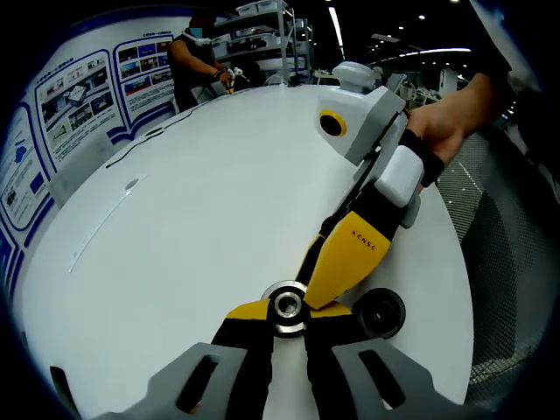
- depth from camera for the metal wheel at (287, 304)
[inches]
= 4.9
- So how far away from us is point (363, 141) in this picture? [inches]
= 5.3
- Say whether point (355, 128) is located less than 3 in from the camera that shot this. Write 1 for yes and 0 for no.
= 0
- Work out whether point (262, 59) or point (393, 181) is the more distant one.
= point (262, 59)
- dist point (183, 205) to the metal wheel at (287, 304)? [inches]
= 8.1
